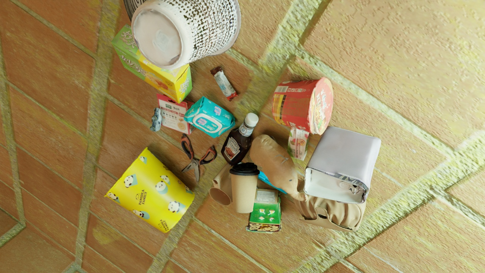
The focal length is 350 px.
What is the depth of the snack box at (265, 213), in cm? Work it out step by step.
Opposite edges: (264, 189), (264, 232)
Actual span across the line of sight ≈ 14.1 cm
Span in pixels = 232 - 189 = 43 px
Distance from the camera = focal length × actual span / span in pixels = 350 × 14.1 / 43 = 114.8 cm
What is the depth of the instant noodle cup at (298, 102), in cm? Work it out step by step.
Opposite edges: (271, 106), (332, 106)
Actual span across the line of sight ≈ 14.8 cm
Span in pixels = 332 - 271 = 61 px
Distance from the camera = focal length × actual span / span in pixels = 350 × 14.8 / 61 = 84.9 cm
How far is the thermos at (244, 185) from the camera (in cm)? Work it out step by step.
Opposite edges: (243, 162), (247, 213)
Actual span across the line of sight ≈ 15.4 cm
Span in pixels = √((247 - 243)² + (213 - 162)²) = 51 px
Distance from the camera = focal length × actual span / span in pixels = 350 × 15.4 / 51 = 105.7 cm
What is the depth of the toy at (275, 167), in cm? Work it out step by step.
Opposite edges: (254, 138), (307, 200)
Actual span across the line of sight ≈ 23.1 cm
Span in pixels = √((307 - 254)² + (200 - 138)²) = 82 px
Distance from the camera = focal length × actual span / span in pixels = 350 × 23.1 / 82 = 98.6 cm
